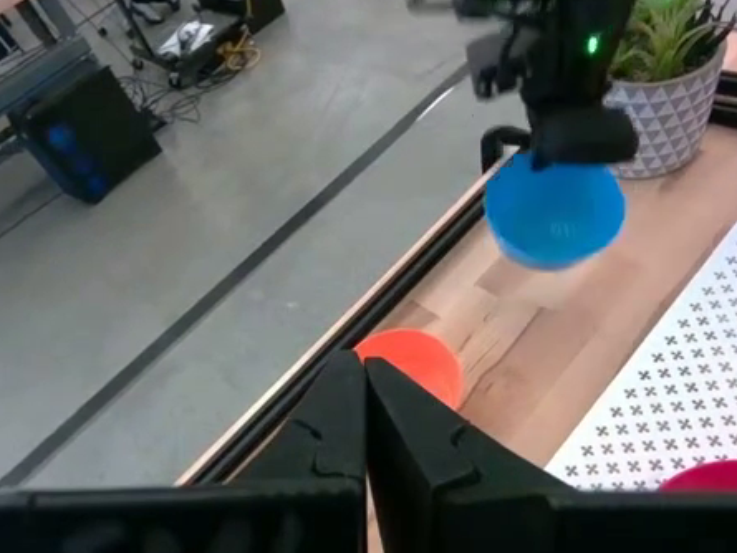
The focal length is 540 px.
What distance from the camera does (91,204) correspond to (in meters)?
2.494

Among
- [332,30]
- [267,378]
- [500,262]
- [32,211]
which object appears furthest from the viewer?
[332,30]

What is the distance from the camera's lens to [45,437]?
65.78 inches

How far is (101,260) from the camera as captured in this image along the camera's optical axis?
7.222 ft

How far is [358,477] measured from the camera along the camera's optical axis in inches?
2.41

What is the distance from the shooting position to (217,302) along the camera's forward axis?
1.884 metres

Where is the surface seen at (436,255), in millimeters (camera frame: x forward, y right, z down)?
(630, 76, -24)

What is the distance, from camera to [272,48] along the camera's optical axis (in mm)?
3059

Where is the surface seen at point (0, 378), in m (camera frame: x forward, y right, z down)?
(1.897, -1.397, 0.387)

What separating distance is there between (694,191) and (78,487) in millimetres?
1687

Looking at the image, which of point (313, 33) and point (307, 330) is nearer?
point (307, 330)

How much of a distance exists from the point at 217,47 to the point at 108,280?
5.314ft

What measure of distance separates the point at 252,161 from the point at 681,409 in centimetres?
226.4

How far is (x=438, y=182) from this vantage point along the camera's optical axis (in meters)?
2.016

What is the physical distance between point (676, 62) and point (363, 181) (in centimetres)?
161.3

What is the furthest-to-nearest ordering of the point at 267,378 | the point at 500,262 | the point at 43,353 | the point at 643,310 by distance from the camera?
the point at 43,353 > the point at 267,378 > the point at 500,262 > the point at 643,310

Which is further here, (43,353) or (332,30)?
(332,30)

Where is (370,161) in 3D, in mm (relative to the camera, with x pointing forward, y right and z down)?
(2193, 1, -466)

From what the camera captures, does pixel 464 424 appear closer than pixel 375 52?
Yes

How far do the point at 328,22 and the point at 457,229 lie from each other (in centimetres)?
285.4

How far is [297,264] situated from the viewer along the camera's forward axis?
6.260 ft

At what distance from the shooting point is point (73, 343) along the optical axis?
1.923m

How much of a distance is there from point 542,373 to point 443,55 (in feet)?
7.770
